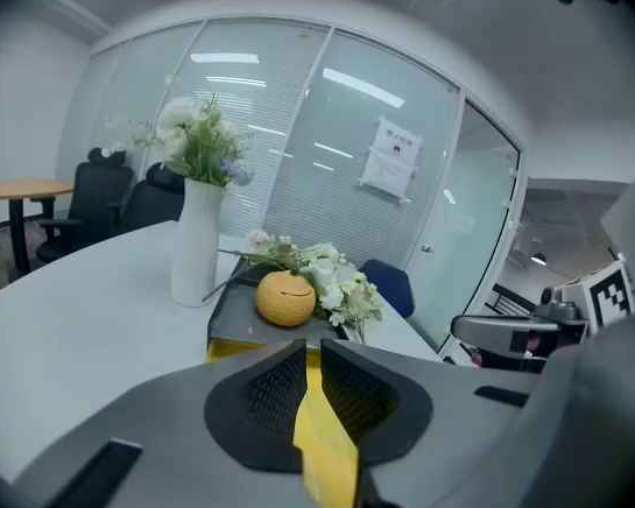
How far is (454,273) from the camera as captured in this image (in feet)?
5.230

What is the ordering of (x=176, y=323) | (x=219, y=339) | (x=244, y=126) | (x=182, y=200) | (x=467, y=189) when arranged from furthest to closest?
(x=467, y=189) → (x=244, y=126) → (x=182, y=200) → (x=176, y=323) → (x=219, y=339)

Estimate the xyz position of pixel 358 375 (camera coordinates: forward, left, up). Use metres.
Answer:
(0.068, -0.018, -0.054)

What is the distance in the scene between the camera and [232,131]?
0.714 feet

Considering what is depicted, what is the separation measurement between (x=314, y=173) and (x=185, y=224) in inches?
37.06

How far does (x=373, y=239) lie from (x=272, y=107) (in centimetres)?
111.8

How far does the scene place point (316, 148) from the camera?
100.9 cm

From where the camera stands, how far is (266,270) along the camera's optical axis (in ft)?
1.260

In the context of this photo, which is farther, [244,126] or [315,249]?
[244,126]

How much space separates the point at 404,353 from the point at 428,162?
1.252m

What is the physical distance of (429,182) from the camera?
1.089 meters

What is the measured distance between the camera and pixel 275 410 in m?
0.073

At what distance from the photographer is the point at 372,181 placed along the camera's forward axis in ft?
3.518

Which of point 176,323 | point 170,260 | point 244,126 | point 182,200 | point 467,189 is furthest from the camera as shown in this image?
point 467,189

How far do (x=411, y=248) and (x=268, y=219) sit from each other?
1.044 meters

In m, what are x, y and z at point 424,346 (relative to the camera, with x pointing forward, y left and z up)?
(0.424, -0.305, -0.263)

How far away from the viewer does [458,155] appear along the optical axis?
158.7cm

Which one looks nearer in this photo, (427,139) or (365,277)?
(365,277)

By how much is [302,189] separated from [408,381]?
1131 millimetres

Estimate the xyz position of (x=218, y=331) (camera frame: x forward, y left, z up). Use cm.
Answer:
(20.5, 13.2, -10.4)

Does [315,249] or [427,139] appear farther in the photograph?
[427,139]

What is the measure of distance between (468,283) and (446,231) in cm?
63.6

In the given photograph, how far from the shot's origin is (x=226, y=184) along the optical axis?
26.8cm
